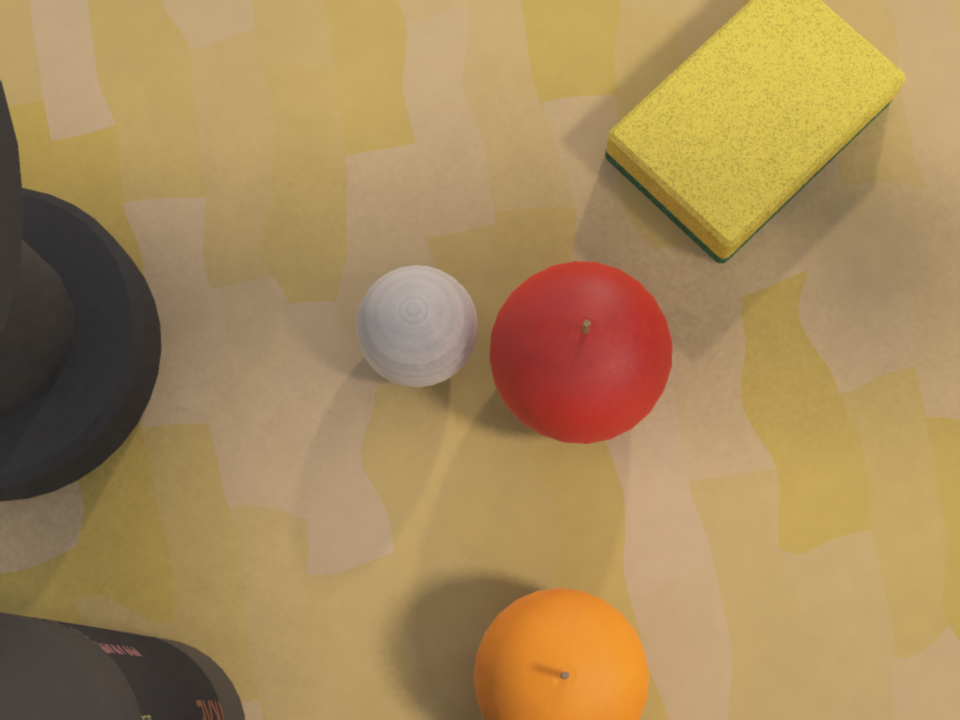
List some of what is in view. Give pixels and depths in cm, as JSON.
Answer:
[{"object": "ball", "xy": [417, 326], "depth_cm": 50.3}]

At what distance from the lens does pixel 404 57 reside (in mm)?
581

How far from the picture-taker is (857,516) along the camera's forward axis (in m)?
0.53

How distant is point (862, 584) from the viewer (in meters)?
0.52

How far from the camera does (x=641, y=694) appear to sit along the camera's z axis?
18.65 inches

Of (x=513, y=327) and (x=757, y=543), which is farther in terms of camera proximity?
(x=757, y=543)

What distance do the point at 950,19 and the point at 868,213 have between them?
9.8cm

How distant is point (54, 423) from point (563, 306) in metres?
0.20

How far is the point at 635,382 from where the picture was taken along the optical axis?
1.600 ft

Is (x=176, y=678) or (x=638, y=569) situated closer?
(x=176, y=678)

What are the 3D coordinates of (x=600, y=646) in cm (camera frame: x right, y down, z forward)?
(4.2, 9.9, 46.6)

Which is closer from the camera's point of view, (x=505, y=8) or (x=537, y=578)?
(x=537, y=578)

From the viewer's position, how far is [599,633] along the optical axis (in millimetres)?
469

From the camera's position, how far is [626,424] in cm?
50.0

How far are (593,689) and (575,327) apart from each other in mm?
127

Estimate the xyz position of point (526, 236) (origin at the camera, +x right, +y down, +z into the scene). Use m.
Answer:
(0.019, -0.052, 0.560)

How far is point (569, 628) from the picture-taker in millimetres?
468

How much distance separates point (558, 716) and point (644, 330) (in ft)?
0.46
